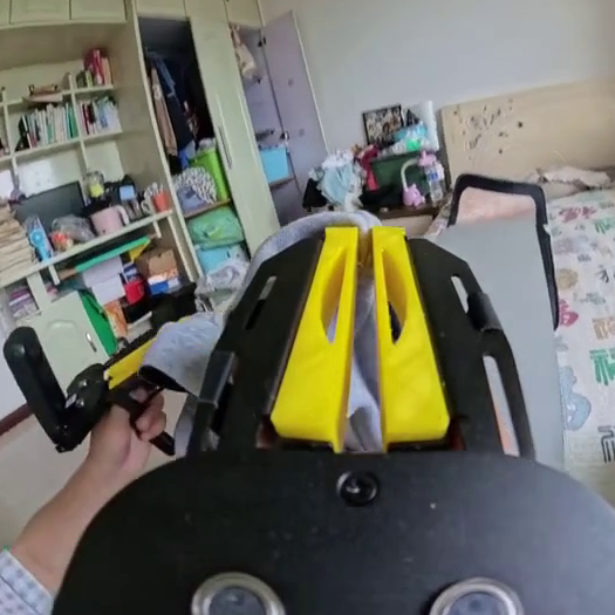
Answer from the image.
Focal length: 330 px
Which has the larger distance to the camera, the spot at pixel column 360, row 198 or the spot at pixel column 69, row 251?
spot at pixel column 360, row 198

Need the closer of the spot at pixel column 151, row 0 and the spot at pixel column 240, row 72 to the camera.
spot at pixel column 151, row 0

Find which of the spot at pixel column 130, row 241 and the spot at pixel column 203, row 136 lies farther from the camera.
spot at pixel column 203, row 136

